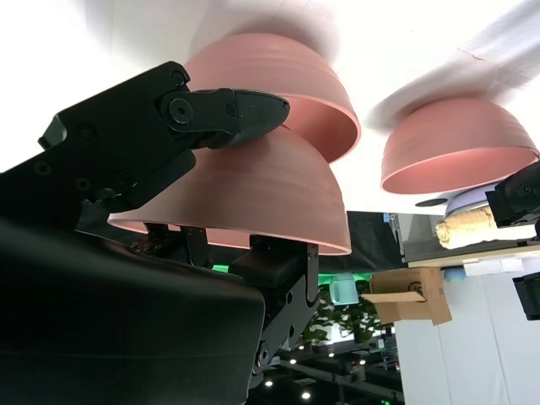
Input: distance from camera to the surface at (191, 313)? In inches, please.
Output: 2.7 inches
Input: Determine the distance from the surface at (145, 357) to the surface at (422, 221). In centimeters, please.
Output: 190.6 centimeters
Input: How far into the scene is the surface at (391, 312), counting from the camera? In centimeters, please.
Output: 198.3 centimeters
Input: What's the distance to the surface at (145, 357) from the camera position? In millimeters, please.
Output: 62 millimeters
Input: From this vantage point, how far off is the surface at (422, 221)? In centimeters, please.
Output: 177.8 centimeters
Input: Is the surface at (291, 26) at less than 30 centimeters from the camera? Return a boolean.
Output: true
